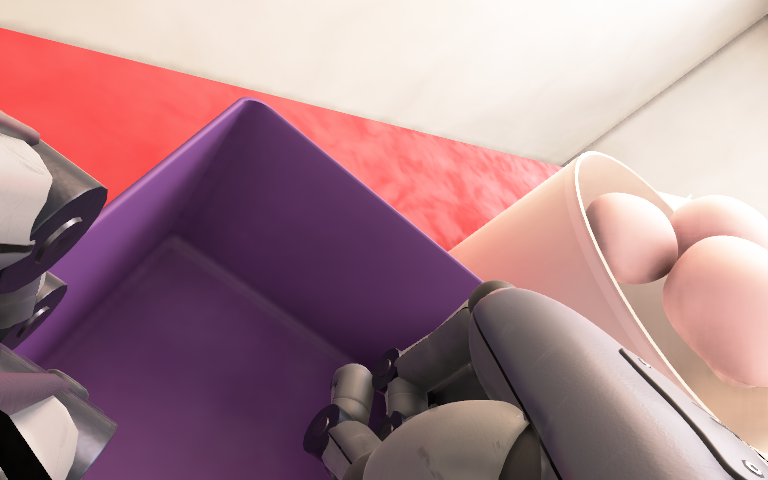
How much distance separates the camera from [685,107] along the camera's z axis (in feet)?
8.049

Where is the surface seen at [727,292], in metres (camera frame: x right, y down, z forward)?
(0.191, 0.029, 0.267)

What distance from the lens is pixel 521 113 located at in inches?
88.47

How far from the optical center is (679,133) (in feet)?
8.108

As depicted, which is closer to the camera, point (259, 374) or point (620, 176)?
point (259, 374)

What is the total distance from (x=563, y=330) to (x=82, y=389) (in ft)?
0.317

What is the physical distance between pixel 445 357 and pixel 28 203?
0.121 m

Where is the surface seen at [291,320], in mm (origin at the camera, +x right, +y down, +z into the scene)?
(-59, 51, 303)

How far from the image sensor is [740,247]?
0.280 meters

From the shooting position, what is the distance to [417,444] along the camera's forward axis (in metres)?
0.101

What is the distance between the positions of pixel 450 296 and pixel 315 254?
0.077 metres

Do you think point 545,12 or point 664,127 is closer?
point 545,12

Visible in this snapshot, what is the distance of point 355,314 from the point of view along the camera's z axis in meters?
0.286

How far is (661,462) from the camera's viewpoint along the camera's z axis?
0.072m

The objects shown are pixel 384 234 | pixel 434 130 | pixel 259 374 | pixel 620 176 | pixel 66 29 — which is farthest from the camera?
pixel 434 130

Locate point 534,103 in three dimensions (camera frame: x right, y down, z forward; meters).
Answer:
(0.693, -0.629, 2.209)

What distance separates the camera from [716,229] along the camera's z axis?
1.094 ft

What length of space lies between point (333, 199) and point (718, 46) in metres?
2.814

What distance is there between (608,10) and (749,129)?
1.041 metres

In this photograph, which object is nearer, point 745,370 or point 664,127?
point 745,370

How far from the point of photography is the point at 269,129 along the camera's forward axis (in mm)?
221

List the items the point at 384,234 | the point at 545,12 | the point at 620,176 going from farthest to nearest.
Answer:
the point at 545,12
the point at 620,176
the point at 384,234

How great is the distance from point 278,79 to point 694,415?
1614 millimetres
